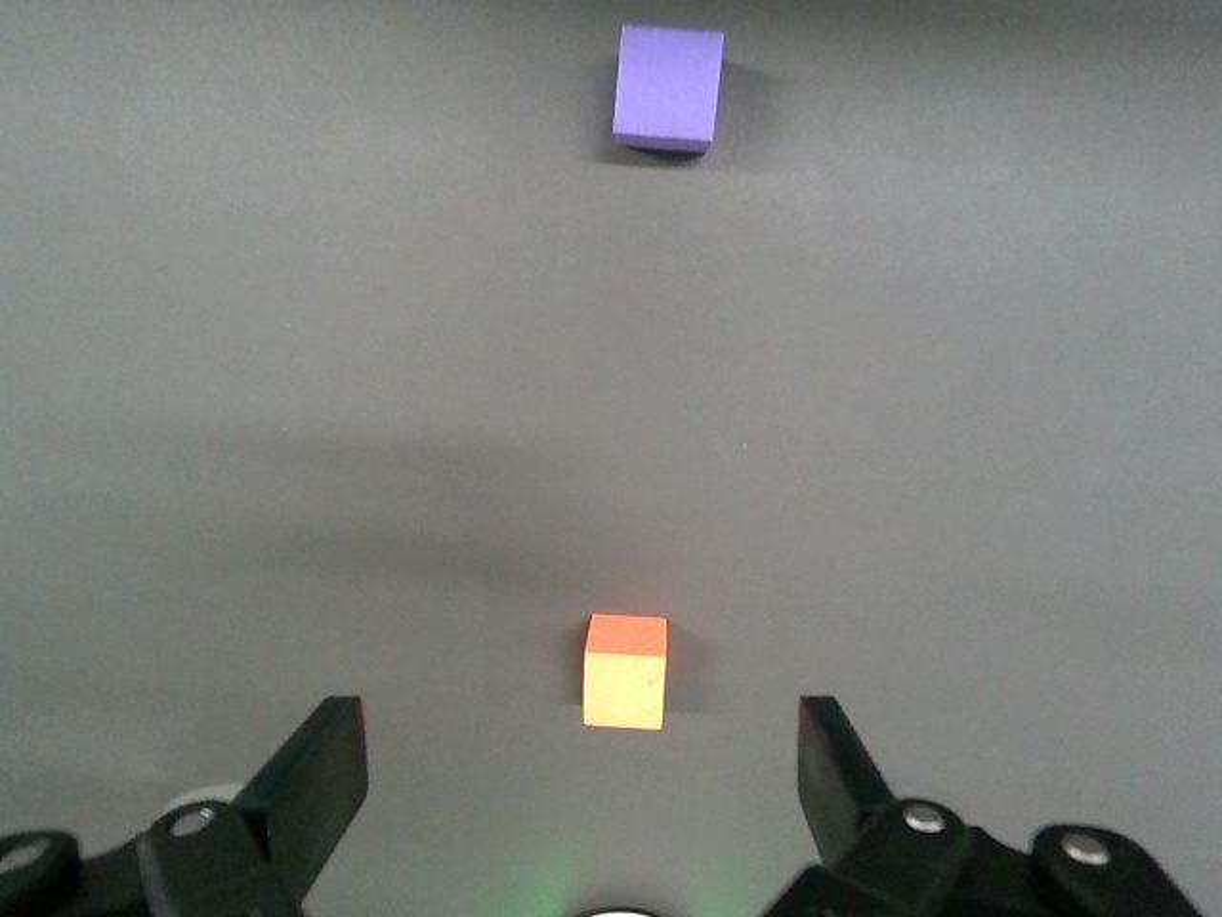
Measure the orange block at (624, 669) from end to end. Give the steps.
Real span ≈ 8.4 cm
Edges: (621, 726), (627, 615)
Span in the image = sqrt((627 - 621)^2 + (726 - 615)^2) = 111 px
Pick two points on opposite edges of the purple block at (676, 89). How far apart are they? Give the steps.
Real span ≈ 6.1 cm
Edges: (616, 84), (717, 93)
Span in the image = sqrt((717 - 616)^2 + (93 - 84)^2) = 101 px
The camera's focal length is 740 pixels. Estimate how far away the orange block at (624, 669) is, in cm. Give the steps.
Distance = focal length * real span / span in the image = 740 * 8.4 / 111 = 56.0 cm
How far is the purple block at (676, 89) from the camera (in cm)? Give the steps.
Distance = focal length * real span / span in the image = 740 * 6.1 / 101 = 44.7 cm
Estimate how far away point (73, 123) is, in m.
0.52
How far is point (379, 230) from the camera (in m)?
0.53
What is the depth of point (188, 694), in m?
0.64
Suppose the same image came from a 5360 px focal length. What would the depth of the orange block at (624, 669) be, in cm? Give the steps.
Distance = focal length * real span / span in the image = 5360 * 8.4 / 111 = 405.6 cm
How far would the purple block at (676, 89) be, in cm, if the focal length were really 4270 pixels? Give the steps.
Distance = focal length * real span / span in the image = 4270 * 6.1 / 101 = 257.9 cm
